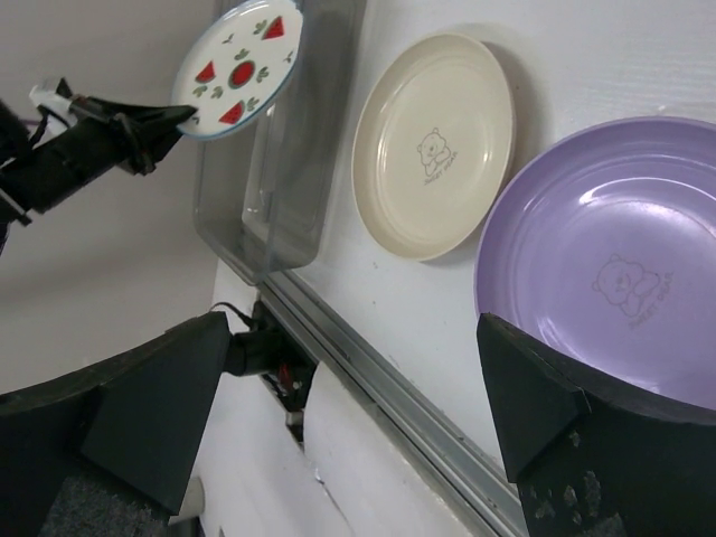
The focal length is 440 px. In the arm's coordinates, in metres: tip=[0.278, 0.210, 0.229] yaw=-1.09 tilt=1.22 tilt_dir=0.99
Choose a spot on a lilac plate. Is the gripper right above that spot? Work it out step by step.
Lilac plate: pixel (597, 251)
Spot straight below the gripper: (627, 313)
Gap right in the image ≈ -0.016 m
Gap up in the image ≈ 0.041 m
Image right, in the arm's axes = (cos(yaw), sin(yaw)) = (cos(-1.09), sin(-1.09)) = (0.462, -0.887)
Image up, in the arm's axes = (-sin(yaw), cos(yaw)) = (0.887, 0.462)
Move = gap right * image right + gap up * image up = -0.016 * (0.462, -0.887) + 0.041 * (0.887, 0.462) = (0.029, 0.033) m
Goal = tip + move = (0.278, 0.210) + (0.029, 0.033) = (0.307, 0.243) m
Distance to move = sqrt(0.029^2 + 0.033^2) = 0.044 m
Lined up (within 0.02 m)? 0.044 >= 0.02, so no
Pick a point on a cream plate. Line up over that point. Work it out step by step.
Cream plate: pixel (436, 128)
Spot straight below the gripper: (627, 313)
Gap right in the image ≈ -0.154 m
Gap up in the image ≈ 0.168 m
Image right, in the arm's axes = (cos(yaw), sin(yaw)) = (cos(-1.09), sin(-1.09)) = (0.462, -0.887)
Image up, in the arm's axes = (-sin(yaw), cos(yaw)) = (0.887, 0.462)
Move = gap right * image right + gap up * image up = -0.154 * (0.462, -0.887) + 0.168 * (0.887, 0.462) = (0.078, 0.214) m
Goal = tip + move = (0.278, 0.210) + (0.078, 0.214) = (0.356, 0.424) m
Distance to move = sqrt(0.078^2 + 0.214^2) = 0.228 m
Lined up already (within 0.02 m)? 0.228 >= 0.02, so no
